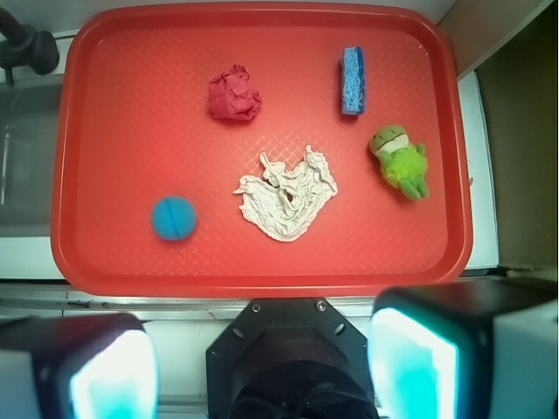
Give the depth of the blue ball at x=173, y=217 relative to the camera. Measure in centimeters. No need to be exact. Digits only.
27
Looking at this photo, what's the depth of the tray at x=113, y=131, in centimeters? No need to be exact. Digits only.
30
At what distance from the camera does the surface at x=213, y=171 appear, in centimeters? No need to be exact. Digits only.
30
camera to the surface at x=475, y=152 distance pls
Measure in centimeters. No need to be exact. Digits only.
32
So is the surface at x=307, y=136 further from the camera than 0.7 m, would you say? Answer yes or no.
no
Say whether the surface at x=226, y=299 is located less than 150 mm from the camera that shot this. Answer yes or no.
no
